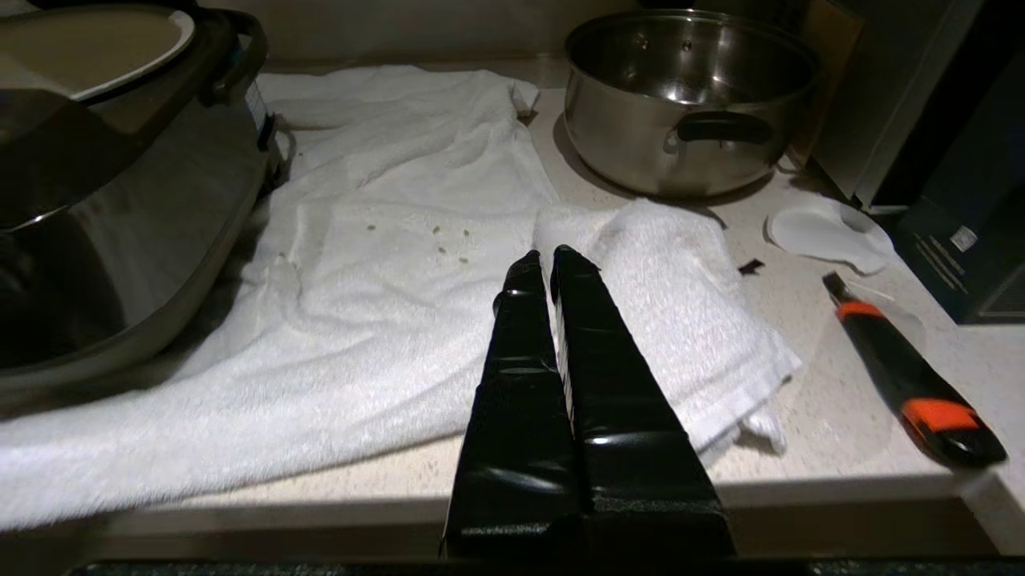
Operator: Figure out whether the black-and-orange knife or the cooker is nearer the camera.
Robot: the cooker
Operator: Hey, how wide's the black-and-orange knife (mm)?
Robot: about 38 millimetres
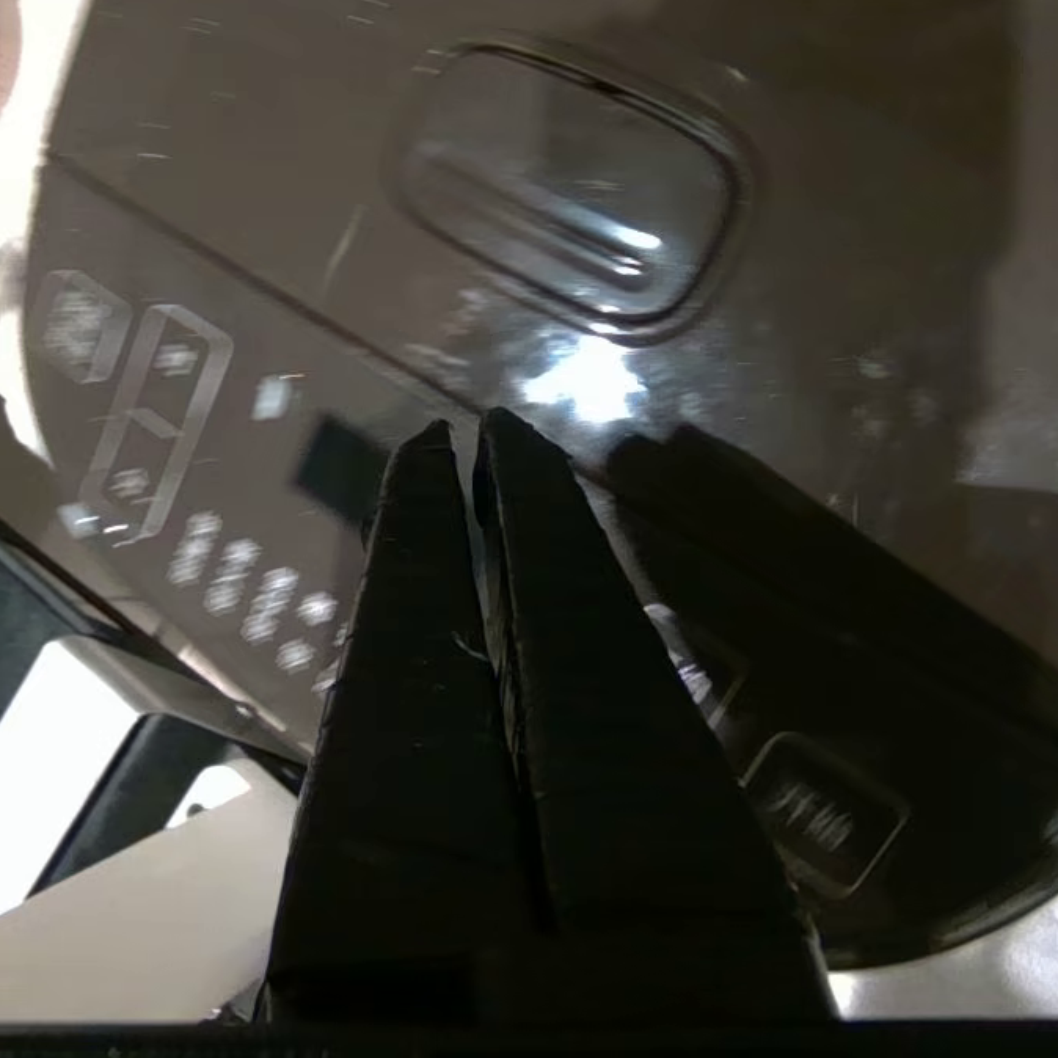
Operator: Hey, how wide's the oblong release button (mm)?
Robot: about 36 millimetres
